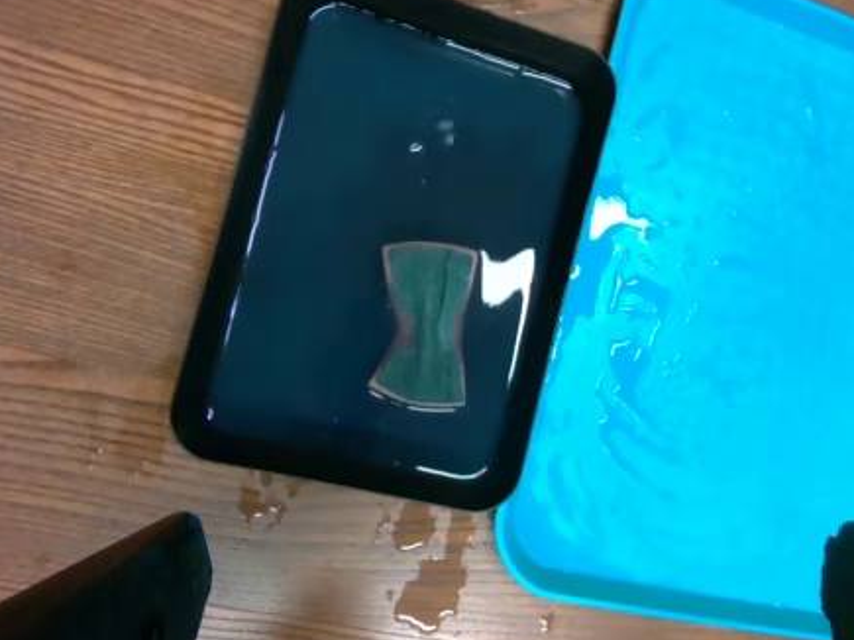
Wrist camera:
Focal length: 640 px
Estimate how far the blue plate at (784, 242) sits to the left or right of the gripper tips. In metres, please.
right by 0.18 m
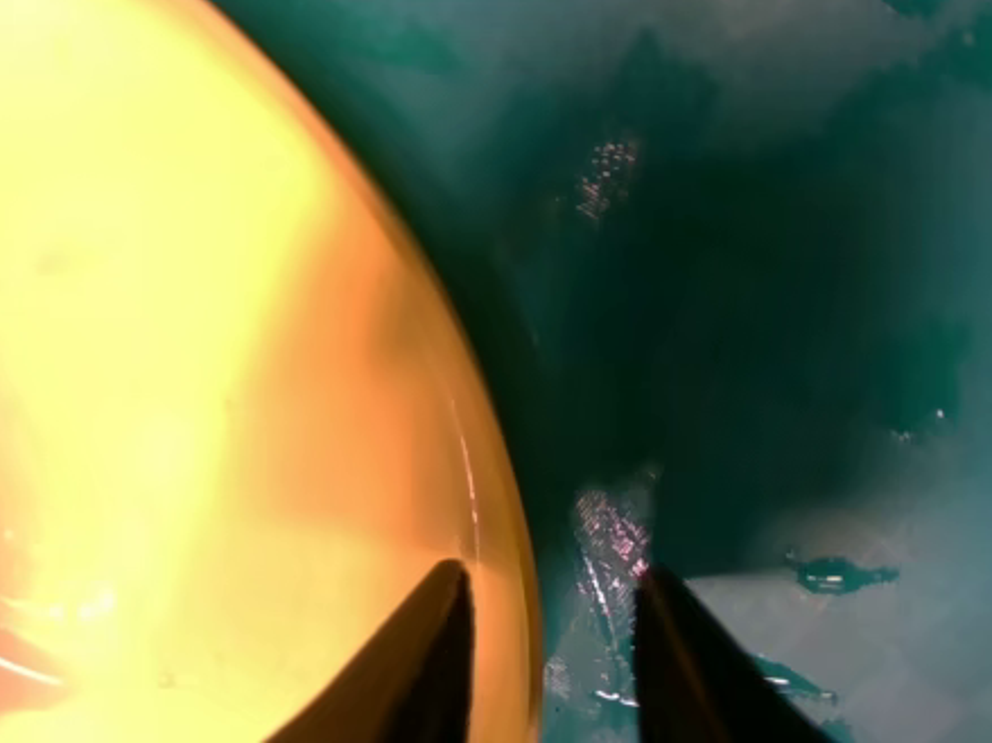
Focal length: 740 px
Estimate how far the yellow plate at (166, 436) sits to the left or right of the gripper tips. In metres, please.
left by 0.06 m
